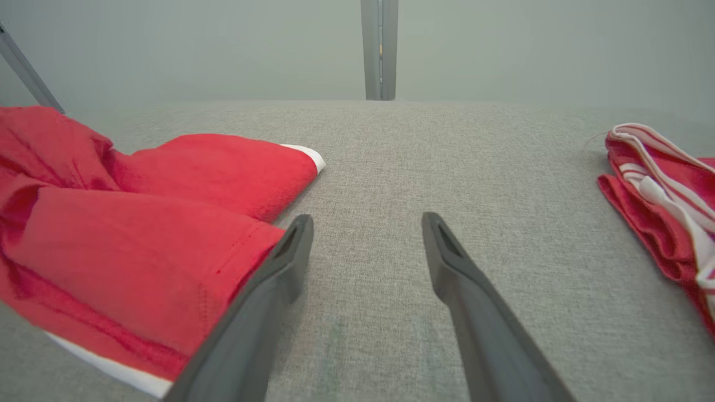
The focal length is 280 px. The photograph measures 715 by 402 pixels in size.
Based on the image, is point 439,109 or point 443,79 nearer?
point 439,109

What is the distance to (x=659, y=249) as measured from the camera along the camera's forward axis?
157 mm

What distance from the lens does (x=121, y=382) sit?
0.135m

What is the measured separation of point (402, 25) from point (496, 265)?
0.584 meters

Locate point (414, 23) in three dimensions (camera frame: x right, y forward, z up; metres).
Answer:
(0.117, 0.574, 0.374)

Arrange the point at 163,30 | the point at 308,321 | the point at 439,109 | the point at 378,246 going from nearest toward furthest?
the point at 308,321 < the point at 378,246 < the point at 439,109 < the point at 163,30

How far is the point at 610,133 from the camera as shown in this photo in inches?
8.75

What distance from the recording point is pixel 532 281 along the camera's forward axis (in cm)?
15.9

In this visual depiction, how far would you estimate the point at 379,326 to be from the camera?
0.146m

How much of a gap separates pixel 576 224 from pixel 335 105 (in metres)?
0.299

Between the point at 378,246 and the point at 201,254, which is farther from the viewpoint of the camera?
the point at 378,246

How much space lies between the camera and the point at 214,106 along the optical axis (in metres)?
0.392

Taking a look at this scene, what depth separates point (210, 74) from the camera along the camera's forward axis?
2.285ft

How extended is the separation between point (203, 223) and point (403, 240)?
0.121 m

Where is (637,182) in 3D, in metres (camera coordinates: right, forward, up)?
(0.204, 0.194, 0.013)

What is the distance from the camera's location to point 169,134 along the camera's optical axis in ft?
1.061

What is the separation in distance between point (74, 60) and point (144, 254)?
0.977 metres
